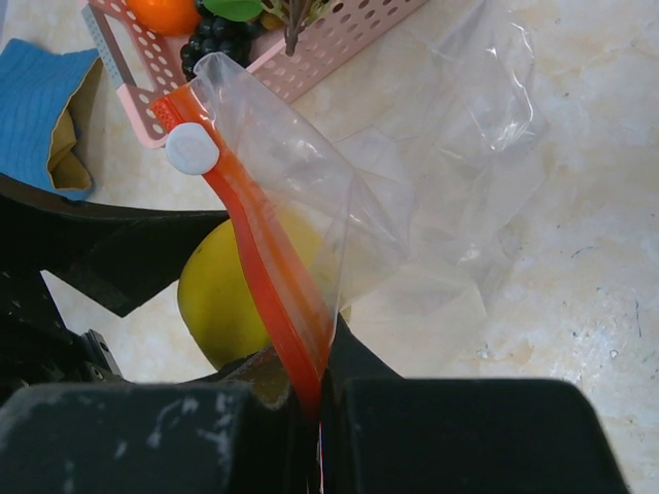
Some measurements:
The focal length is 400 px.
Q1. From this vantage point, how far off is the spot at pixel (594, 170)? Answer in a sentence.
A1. It's 10.6 inches away.

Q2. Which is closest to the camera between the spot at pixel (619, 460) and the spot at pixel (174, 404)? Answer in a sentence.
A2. The spot at pixel (174, 404) sits closer.

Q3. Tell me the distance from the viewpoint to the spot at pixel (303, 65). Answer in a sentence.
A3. I'd say 11.9 inches.

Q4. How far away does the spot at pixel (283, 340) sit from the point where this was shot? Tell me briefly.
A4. About 3.3 inches.

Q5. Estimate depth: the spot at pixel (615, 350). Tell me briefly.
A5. Approximately 10.6 inches.

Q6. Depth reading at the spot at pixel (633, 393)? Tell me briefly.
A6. 10.5 inches from the camera.

